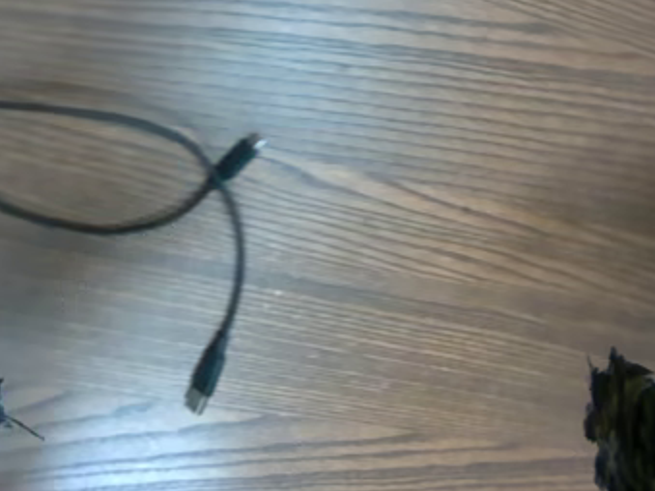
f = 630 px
Relative to the hand, does the small plug at column 205, row 377 fall on the left or right? Left.
Approach-axis distance from fingertips to the small plug at column 205, row 377, please. Answer in m. Roughly is fine. 0.21m.
